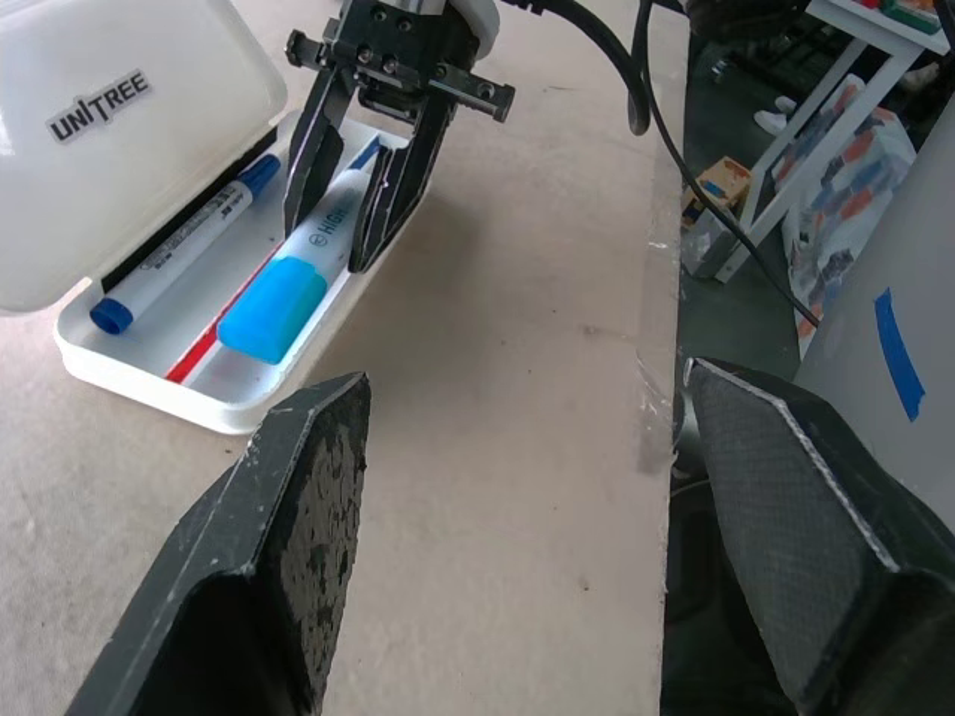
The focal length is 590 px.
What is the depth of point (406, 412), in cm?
23.6
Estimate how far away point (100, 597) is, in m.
0.167
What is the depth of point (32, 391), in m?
0.199
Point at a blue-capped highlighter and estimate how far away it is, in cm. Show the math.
Pixel: (270, 313)
Endpoints: (279, 249), (330, 283)
Size in the image = √((330 - 279)² + (283 - 249)²) = 61 px
Real size ≈ 2.3 cm
Distance = focal length · real size / size in the image = 590 · 2.3 / 61 = 22.2 cm
